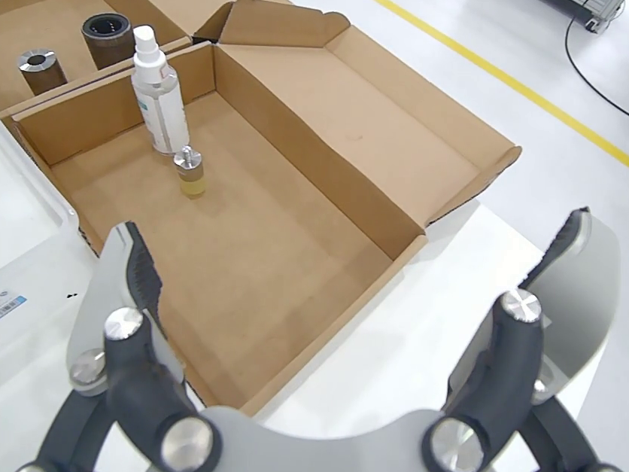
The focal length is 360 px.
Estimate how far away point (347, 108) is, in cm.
44.1
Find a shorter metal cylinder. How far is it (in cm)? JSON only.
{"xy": [42, 71], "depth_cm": 36.6}
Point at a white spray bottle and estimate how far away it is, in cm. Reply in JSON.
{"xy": [159, 99], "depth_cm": 33.3}
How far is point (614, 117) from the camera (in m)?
1.843
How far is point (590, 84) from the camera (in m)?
1.980
